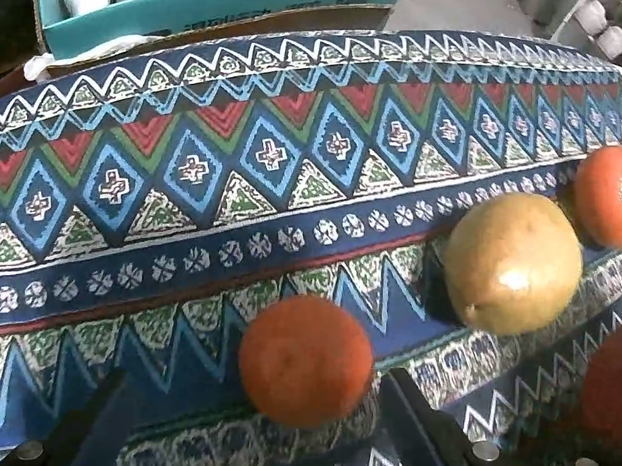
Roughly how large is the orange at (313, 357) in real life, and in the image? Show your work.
True size ≈ 4.4 cm
Edge pixels: (247, 394), (363, 330)
Size in the image = √((363 − 247)² + (394 − 330)²) = 132 px
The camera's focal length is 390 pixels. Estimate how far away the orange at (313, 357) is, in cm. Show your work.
Distance from the camera = focal length × true size ÷ size in the image = 390 × 4.4 ÷ 132 = 13.0 cm
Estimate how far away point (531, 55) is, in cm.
20.4
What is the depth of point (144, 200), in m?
0.163
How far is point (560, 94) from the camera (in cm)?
20.9
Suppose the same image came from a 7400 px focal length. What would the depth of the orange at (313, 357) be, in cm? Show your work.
Distance from the camera = focal length × true size ÷ size in the image = 7400 × 4.4 ÷ 132 = 246.7 cm
